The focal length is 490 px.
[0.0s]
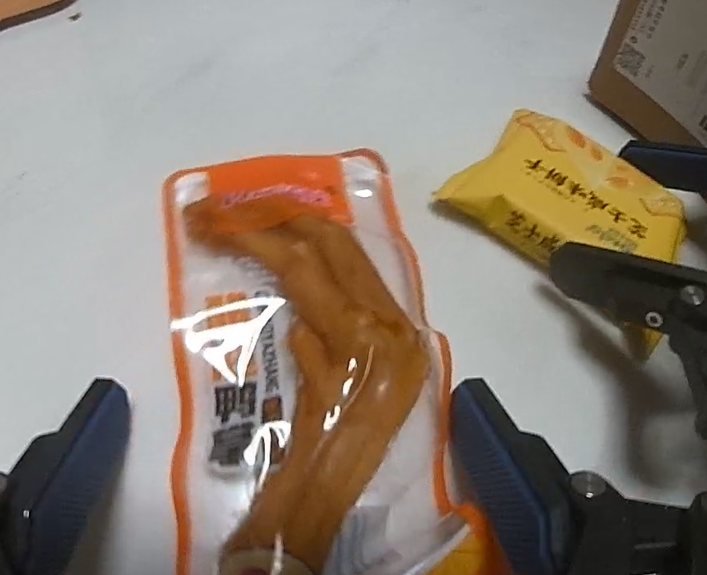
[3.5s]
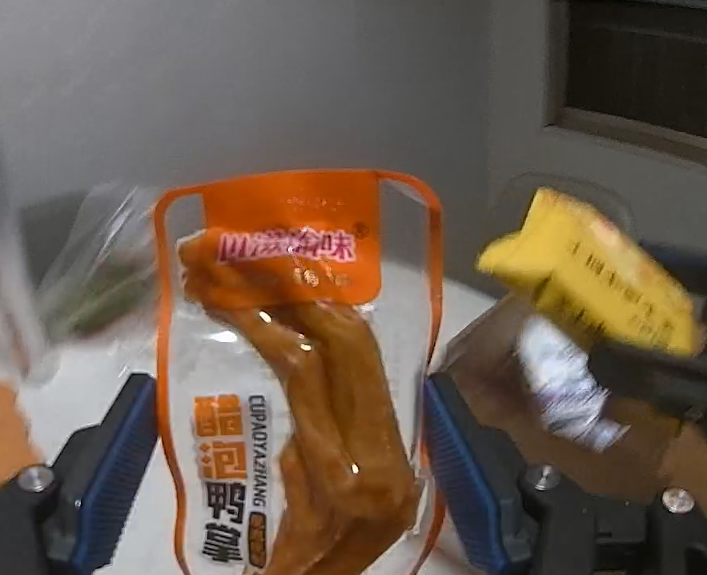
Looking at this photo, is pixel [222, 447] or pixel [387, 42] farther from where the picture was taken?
pixel [387, 42]
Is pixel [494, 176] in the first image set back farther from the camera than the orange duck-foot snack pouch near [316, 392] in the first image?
yes
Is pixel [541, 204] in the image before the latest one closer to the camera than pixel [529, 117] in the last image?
yes
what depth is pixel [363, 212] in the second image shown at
12 centimetres
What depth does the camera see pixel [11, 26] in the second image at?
76 centimetres
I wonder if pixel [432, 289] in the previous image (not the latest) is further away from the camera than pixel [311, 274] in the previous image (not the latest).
yes
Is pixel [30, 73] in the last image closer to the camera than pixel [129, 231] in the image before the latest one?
no
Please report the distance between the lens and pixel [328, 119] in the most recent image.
145 centimetres
